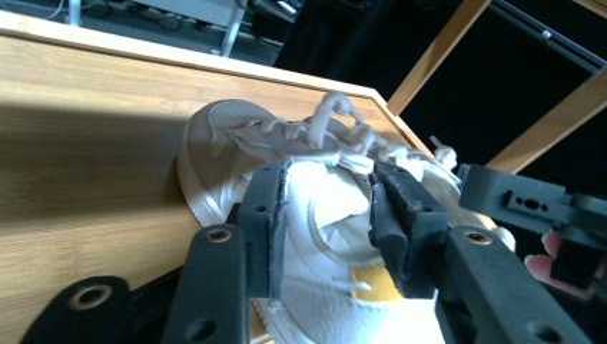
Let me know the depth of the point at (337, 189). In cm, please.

The point at (337, 189) sits about 12.9 cm away.

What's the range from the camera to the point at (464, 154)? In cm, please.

Approximately 107.3 cm.

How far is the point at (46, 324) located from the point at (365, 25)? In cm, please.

My estimate is 148.0 cm.

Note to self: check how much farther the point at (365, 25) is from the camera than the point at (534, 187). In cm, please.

It's 119.5 cm deeper.

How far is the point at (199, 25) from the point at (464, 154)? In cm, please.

185.6 cm or so.

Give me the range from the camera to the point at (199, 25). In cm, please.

It's 207.7 cm away.

